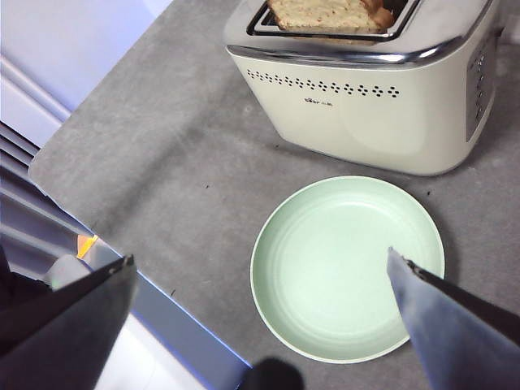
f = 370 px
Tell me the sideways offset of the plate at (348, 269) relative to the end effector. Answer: 0.09 m to the right.
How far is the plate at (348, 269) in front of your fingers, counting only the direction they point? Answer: Around 0.22 m forward.
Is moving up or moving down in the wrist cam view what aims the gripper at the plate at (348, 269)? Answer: It has to go down to point at the plate at (348, 269).
